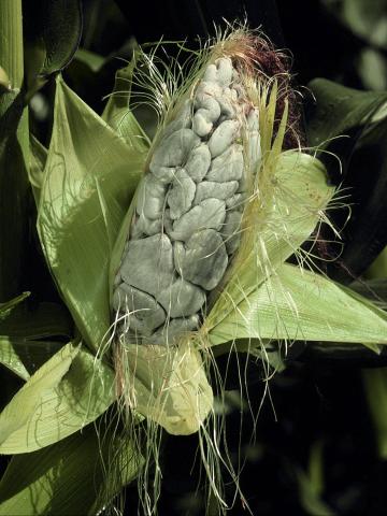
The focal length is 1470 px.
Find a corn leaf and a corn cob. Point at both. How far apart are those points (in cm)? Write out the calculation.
Corn leaf: pixel (85, 206), depth ≈ 90.3 cm
Corn cob: pixel (188, 210), depth ≈ 86.0 cm
Difference across the image ≈ 6.4 cm
Depth difference = 90.3 − 86.0 = 4.3 cm
Total distance = √(difference across the image² + depth difference²) = √(6.4² + 4.3²) = 7.7 cm
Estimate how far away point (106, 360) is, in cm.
92.5
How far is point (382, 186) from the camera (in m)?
1.133
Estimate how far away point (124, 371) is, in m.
0.911
